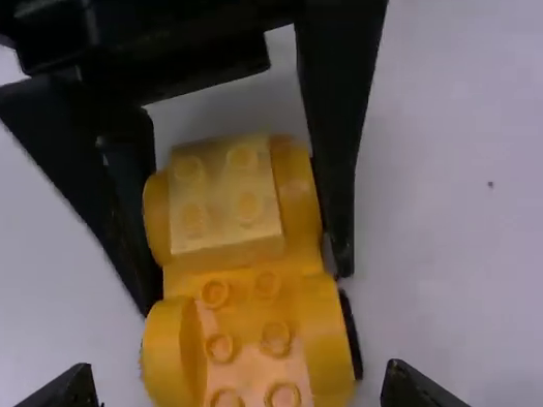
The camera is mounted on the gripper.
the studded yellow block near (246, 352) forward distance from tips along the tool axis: 2.0 cm
